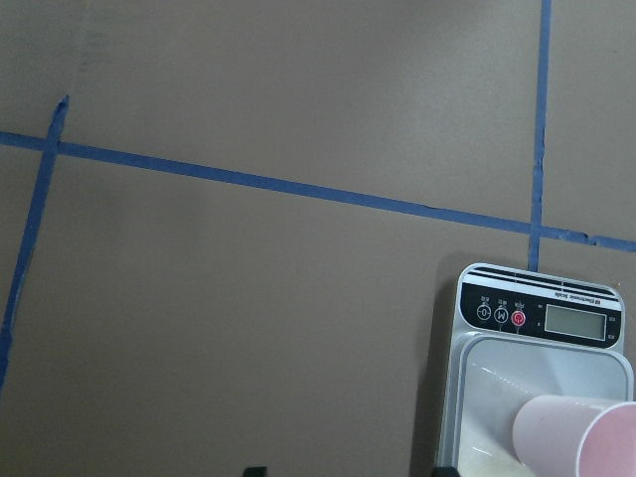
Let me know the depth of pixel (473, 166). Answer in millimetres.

Around 403 millimetres.

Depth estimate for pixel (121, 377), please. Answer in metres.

Around 0.340 metres.

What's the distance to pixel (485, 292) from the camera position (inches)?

Around 14.4 inches.

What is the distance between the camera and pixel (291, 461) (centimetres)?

Around 34.9 centimetres.

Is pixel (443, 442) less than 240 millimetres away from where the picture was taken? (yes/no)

No.

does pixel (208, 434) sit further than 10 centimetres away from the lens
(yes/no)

Yes.

